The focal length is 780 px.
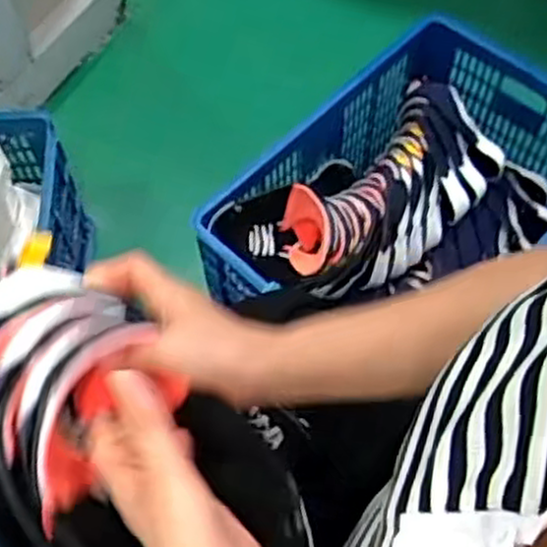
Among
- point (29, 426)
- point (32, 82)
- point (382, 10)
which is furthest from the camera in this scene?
point (382, 10)

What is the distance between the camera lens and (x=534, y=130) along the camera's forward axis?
4.534ft

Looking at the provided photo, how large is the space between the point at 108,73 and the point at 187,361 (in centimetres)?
155.8

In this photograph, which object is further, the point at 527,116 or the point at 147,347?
the point at 527,116

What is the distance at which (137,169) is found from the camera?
216.1cm

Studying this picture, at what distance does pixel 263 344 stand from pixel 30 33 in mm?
1327

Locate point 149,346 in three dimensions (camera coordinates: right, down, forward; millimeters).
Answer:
(-80, 47, 493)

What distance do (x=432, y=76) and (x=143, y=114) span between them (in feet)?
3.02

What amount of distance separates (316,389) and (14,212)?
2.850 ft

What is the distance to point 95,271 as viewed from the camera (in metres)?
0.53

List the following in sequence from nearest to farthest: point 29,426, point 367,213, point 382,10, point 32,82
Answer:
1. point 29,426
2. point 367,213
3. point 32,82
4. point 382,10

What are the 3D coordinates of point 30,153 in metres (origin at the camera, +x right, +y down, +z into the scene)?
(-0.425, -0.208, 1.354)

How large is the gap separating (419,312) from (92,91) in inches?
61.66

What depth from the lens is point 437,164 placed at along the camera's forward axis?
1.32m

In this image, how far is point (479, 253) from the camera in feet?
4.47

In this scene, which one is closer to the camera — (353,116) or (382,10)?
(353,116)

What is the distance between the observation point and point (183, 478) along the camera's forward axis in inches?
14.76

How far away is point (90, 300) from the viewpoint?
512mm

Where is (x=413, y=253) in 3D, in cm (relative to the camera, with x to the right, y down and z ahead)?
(24.1, -3.4, 134.9)

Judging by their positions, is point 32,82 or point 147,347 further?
point 32,82

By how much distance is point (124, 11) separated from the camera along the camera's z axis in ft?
5.95

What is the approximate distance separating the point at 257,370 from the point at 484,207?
101.4 centimetres

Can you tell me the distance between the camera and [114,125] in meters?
2.04
